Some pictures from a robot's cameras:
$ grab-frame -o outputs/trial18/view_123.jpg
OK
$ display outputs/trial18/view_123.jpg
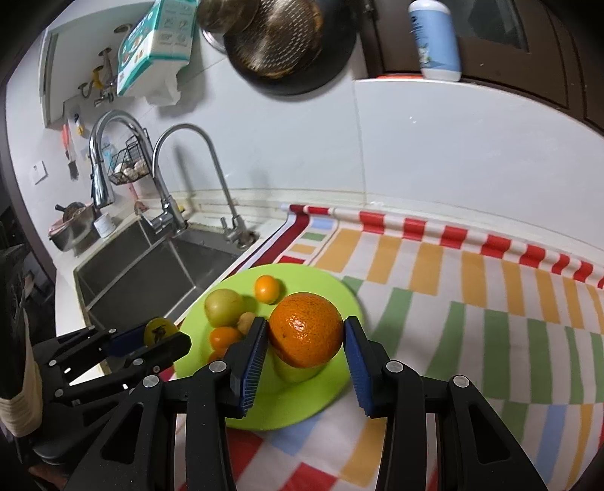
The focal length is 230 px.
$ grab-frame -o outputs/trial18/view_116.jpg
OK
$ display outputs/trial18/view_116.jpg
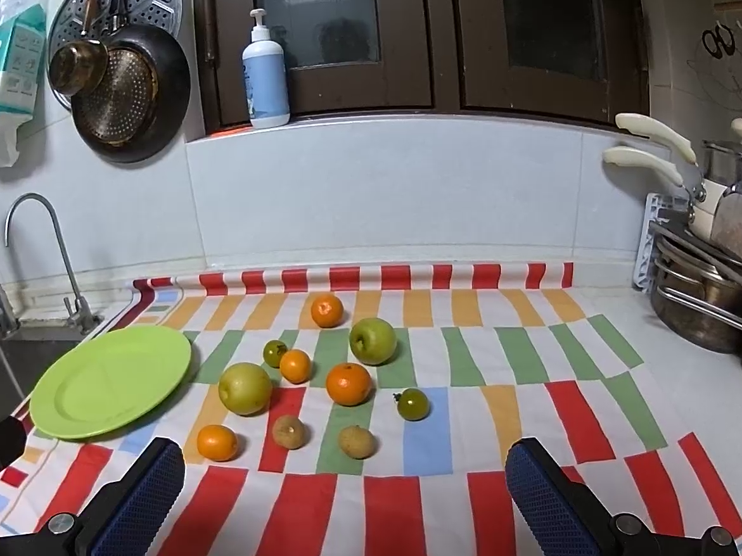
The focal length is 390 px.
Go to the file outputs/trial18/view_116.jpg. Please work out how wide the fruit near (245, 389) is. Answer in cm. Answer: Approximately 5.1 centimetres
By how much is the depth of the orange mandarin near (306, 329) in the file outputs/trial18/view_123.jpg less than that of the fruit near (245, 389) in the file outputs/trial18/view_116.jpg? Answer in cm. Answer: 23.0 centimetres
